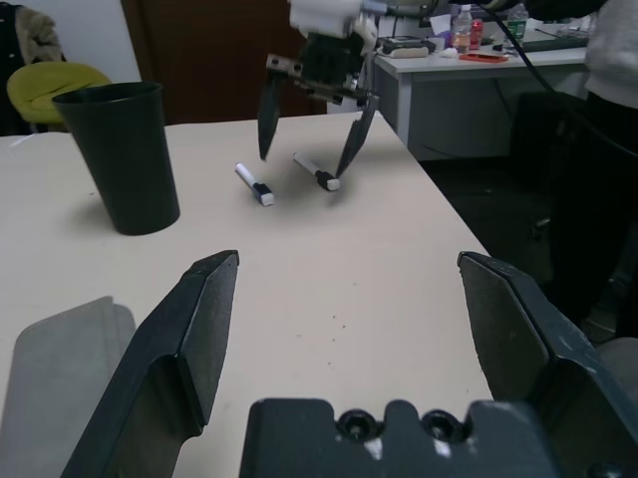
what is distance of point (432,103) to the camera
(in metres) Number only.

2.313

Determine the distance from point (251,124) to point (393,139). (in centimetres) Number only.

27.1

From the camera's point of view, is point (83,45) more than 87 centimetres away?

Yes.

